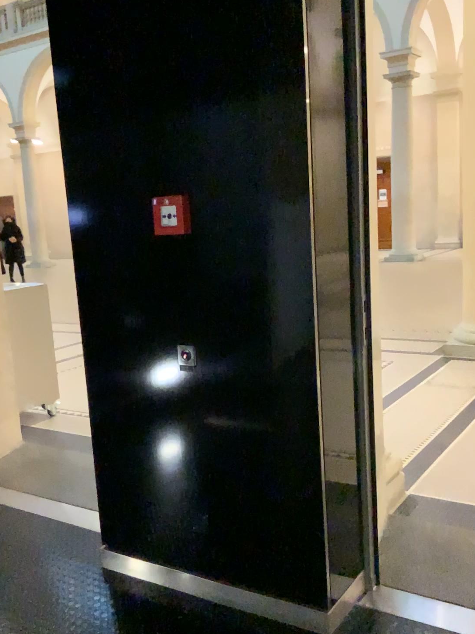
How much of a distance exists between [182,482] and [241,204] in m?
1.09

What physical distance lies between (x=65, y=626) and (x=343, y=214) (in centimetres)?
180

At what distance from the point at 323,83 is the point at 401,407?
3.03 metres

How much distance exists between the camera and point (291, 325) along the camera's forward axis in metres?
2.30

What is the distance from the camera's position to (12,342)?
4.90m

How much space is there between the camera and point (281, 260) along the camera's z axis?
226cm

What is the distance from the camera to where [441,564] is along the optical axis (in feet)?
9.19

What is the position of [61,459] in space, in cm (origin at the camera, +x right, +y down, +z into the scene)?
(-109, 88, 429)

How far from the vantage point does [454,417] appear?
4590 millimetres

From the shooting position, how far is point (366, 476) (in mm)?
2879

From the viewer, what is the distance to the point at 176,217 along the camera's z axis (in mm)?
2441

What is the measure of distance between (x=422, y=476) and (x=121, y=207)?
2.19m

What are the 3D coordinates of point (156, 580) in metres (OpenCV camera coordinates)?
(-0.32, 1.05, 2.75)

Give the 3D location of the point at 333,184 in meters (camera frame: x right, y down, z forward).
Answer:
(0.32, -0.44, 2.34)

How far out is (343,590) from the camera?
254 centimetres

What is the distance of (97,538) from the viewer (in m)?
3.12

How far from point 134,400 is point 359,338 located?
923mm
